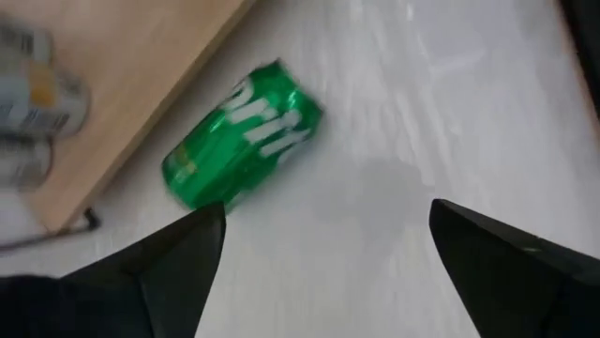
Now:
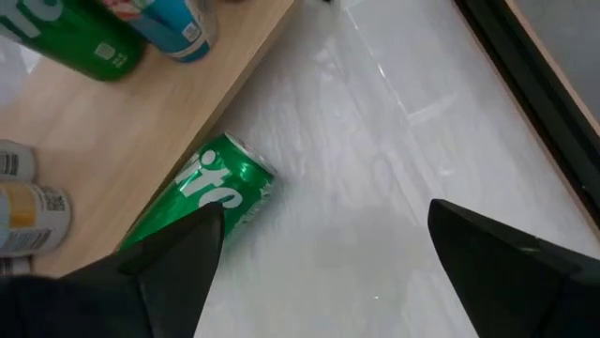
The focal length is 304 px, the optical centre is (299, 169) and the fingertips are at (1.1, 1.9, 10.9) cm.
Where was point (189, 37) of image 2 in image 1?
out of view
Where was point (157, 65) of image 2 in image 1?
out of view
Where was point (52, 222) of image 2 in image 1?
[69, 107]
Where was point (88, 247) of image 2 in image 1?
[103, 139]
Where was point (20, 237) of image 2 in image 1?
[39, 116]
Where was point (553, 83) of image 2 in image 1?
out of view
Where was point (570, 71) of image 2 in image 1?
out of view
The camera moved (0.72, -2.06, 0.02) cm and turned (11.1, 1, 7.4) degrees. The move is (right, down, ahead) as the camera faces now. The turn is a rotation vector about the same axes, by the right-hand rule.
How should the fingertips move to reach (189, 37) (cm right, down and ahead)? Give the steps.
Same point in image 1: out of view, so can't triangulate
Estimated depth: about 22.6 cm
Right of the camera = (x - centre x) * depth / focal length = (189 - 299) * 22.6 / 304 = -8.2 cm
Down from the camera = (y - centre y) * depth / focal length = (37 - 169) * 22.6 / 304 = -9.8 cm
From the fingertips = (right, down, depth) - fingertips = (-8.2, -9.8, 22.6) - (1.1, 1.9, 10.9) = (-9.3, -11.7, 11.7) cm
Between the fingers? no
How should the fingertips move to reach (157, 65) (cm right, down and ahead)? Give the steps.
Same point in image 1: out of view, so can't triangulate
Estimated depth: about 26.1 cm
Right of the camera = (x - centre x) * depth / focal length = (157 - 299) * 26.1 / 304 = -12.2 cm
Down from the camera = (y - centre y) * depth / focal length = (65 - 169) * 26.1 / 304 = -8.9 cm
From the fingertips = (right, down, depth) - fingertips = (-12.2, -8.9, 26.1) - (1.1, 1.9, 10.9) = (-13.3, -10.8, 15.2) cm
Between the fingers? no
